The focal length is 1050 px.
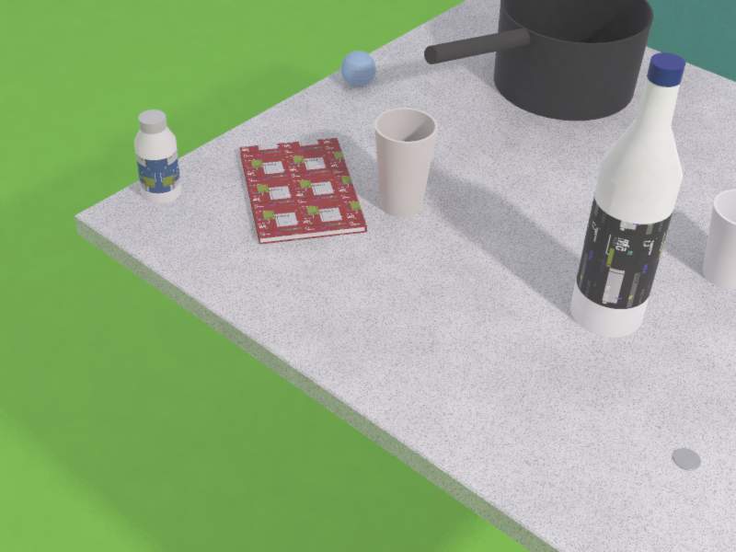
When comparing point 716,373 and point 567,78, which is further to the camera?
point 567,78

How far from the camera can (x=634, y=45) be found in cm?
134.0

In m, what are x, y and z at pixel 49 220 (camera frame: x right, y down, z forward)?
(-0.680, -0.119, 2.243)

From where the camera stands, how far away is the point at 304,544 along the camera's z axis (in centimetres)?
165.8

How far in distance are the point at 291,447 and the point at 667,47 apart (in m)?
1.299

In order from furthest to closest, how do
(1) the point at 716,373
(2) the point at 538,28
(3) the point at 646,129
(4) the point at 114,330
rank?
(4) the point at 114,330 → (2) the point at 538,28 → (1) the point at 716,373 → (3) the point at 646,129

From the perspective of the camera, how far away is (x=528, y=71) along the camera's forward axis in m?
1.366

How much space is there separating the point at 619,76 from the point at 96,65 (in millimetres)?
1730

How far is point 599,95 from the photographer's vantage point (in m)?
1.368

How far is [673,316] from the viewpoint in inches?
43.84

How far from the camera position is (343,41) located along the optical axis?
9.358 feet

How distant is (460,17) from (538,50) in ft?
0.942

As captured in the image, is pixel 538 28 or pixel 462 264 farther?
pixel 538 28

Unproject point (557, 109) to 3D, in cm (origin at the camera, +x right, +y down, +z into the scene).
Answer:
(24.9, -21.9, 138.1)

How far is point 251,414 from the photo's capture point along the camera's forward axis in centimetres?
185.5

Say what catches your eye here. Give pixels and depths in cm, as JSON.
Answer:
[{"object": "bottle", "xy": [156, 158], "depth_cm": 119.0}, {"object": "cup", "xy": [404, 158], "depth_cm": 116.0}]

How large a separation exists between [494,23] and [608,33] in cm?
18.3

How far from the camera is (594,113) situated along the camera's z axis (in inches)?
54.60
